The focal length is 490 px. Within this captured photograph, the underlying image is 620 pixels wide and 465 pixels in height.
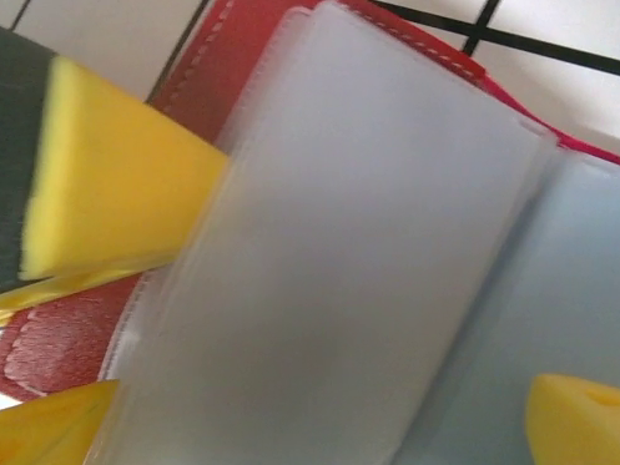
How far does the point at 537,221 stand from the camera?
0.382 feet

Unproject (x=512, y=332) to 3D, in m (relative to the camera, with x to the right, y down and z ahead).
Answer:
(0.047, 0.023, 0.113)

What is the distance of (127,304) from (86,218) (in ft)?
0.10

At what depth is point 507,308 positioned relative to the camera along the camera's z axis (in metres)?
0.11

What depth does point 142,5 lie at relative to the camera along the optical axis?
192mm

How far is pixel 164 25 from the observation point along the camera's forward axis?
0.18 meters

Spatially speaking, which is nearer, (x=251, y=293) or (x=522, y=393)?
(x=251, y=293)

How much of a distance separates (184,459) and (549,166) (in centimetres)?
10.3

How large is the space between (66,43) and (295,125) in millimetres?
164

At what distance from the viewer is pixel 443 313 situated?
0.11 m

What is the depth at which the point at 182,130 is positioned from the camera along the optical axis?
87mm

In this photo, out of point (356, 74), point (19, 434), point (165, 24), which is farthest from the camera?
point (165, 24)

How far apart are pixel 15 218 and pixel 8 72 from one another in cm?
2.3

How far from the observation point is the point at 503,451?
0.11 metres

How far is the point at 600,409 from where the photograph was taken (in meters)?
0.07

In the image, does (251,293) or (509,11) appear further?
(509,11)

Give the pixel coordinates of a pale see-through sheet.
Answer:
(347, 242)

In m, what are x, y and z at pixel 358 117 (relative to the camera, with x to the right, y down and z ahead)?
(0.009, -0.022, 0.092)
